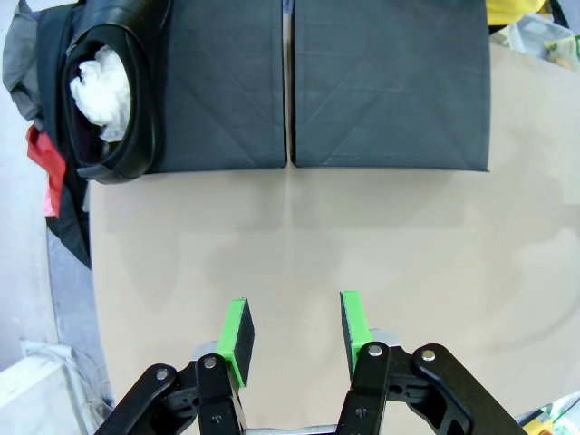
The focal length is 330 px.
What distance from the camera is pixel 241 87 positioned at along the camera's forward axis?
11.54 inches

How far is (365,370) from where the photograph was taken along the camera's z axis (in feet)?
0.297

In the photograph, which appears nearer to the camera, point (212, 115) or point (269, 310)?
point (212, 115)

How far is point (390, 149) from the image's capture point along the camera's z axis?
31.3 cm

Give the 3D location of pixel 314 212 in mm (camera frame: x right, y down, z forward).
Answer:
(27, -11, 378)

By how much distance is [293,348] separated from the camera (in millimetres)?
383

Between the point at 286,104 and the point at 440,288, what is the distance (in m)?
0.290

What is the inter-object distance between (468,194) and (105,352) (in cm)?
52.9

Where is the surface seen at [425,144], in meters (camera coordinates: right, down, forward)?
(0.137, -0.080, 0.312)

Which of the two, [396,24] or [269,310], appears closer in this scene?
[396,24]

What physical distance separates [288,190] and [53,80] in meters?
0.613

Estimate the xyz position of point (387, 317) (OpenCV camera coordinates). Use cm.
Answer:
(11.8, 11.8, 38.5)

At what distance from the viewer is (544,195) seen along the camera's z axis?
385 millimetres

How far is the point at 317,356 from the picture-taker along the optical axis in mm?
384

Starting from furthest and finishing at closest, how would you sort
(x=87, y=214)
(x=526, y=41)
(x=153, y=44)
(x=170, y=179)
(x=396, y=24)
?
(x=526, y=41), (x=87, y=214), (x=170, y=179), (x=396, y=24), (x=153, y=44)

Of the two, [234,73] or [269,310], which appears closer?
[234,73]

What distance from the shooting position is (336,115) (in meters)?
0.303

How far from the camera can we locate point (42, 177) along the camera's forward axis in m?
1.260

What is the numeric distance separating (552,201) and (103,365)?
172.1 cm

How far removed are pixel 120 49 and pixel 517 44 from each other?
1.789 m

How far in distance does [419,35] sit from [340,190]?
0.643ft

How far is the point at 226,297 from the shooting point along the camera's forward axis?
1.243 ft

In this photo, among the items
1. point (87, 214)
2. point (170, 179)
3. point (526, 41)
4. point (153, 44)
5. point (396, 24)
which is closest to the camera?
point (153, 44)
